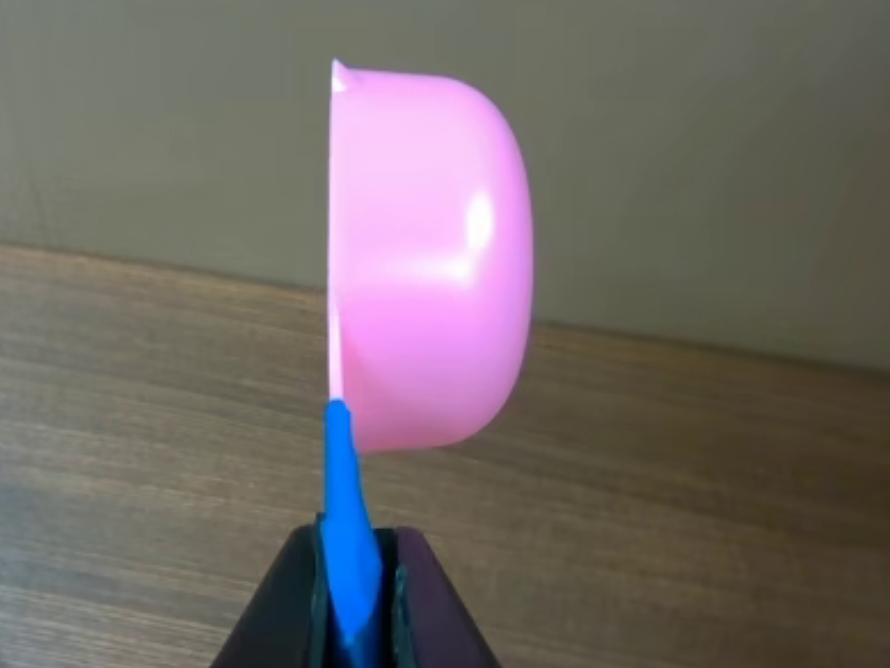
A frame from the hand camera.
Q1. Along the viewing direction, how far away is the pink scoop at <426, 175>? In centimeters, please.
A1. About 11.2 cm.

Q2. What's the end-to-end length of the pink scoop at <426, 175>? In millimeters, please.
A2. About 61 mm.

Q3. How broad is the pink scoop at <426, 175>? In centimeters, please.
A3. About 3.1 cm.

